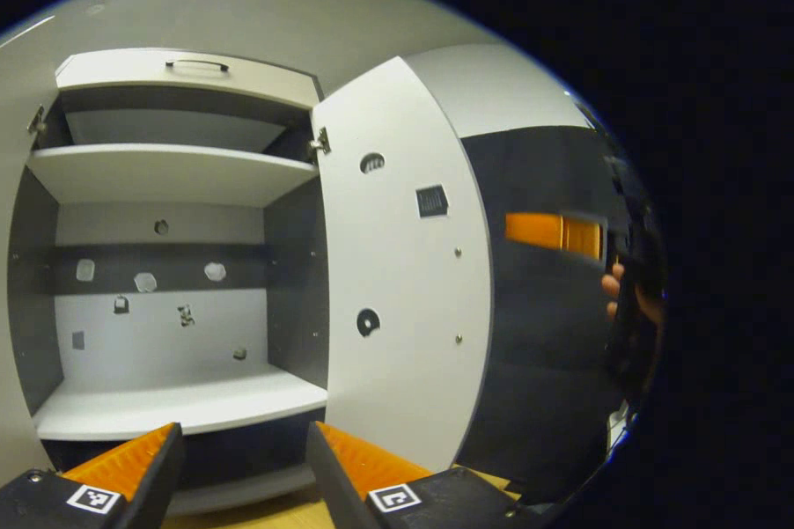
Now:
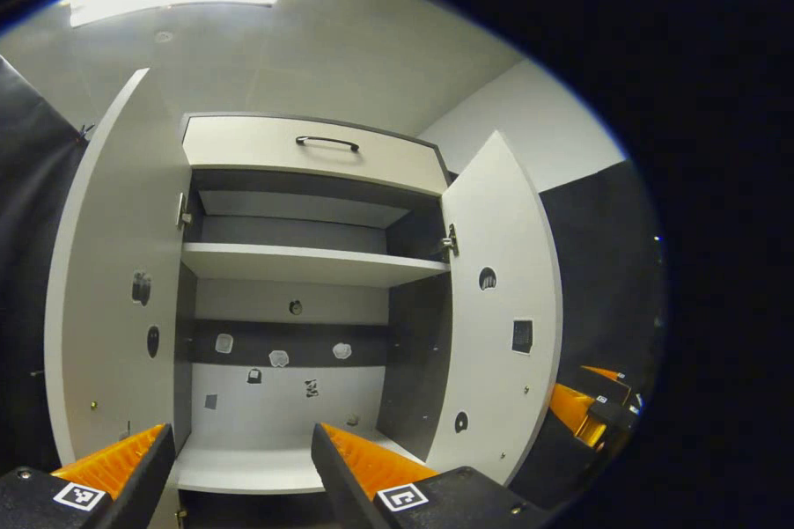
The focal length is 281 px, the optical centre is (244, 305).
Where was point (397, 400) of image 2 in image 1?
[283, 322]
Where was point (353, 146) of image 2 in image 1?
[223, 66]
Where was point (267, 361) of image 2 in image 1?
[133, 286]
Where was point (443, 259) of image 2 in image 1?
[313, 161]
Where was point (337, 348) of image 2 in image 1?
[209, 269]
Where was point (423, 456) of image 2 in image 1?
[325, 381]
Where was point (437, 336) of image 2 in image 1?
[313, 240]
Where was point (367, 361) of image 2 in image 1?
[245, 283]
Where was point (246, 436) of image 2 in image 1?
[125, 377]
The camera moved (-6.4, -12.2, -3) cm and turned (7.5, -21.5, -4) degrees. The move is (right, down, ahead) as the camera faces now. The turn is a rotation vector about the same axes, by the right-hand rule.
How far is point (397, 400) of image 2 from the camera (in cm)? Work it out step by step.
Same point in image 1: (283, 322)
Lens distortion: too large to triangulate
Depth ~ 55.3 cm
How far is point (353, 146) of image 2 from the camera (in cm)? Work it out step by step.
Same point in image 1: (223, 66)
Lens distortion: too large to triangulate
Depth ~ 38.7 cm
